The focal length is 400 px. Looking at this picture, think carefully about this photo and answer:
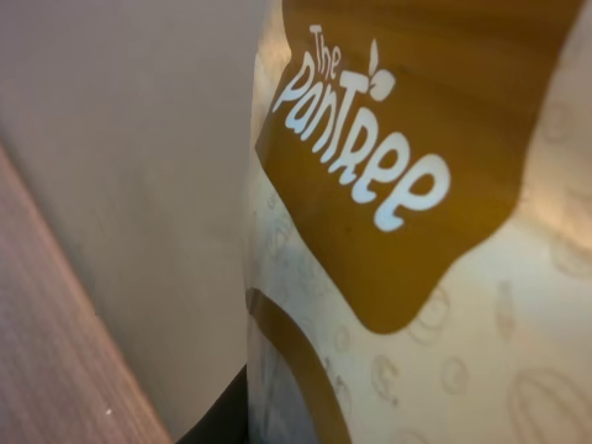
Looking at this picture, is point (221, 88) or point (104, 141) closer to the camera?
point (221, 88)

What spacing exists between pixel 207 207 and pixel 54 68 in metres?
0.219

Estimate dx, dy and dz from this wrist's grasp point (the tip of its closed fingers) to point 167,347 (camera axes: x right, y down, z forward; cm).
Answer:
(-10.6, 6.2, 22.1)

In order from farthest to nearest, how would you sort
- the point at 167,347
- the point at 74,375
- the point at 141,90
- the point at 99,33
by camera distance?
the point at 99,33
the point at 141,90
the point at 167,347
the point at 74,375

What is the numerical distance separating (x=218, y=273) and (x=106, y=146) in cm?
15.7

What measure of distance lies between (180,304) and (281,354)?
263 mm

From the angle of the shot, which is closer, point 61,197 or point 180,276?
point 180,276

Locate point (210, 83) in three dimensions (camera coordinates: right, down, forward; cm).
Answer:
(-6.7, -11.0, 32.3)

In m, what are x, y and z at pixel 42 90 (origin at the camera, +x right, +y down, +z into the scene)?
(-0.237, -0.123, 0.392)

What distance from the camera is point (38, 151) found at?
38.6 centimetres

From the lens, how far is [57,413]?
0.256 m

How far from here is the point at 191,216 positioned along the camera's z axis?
1.045ft

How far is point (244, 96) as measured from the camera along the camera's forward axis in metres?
0.310

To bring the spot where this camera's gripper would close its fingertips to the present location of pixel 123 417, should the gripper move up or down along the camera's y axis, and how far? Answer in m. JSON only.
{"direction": "down", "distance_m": 0.101}

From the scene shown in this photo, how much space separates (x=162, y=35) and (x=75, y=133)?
0.118 metres

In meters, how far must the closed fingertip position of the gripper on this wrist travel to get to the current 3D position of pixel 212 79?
0.281

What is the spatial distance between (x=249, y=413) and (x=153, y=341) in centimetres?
28.2

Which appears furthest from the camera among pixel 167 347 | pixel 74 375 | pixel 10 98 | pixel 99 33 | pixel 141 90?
pixel 10 98

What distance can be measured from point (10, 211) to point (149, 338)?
15.8 cm

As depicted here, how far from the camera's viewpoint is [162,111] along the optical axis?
0.339m

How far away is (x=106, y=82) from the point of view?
14.33 inches

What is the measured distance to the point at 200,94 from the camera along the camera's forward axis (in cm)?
32.6

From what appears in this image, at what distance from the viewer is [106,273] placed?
34.4 cm

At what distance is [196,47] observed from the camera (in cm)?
33.2

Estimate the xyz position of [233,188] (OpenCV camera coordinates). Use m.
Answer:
(-0.046, -0.026, 0.307)
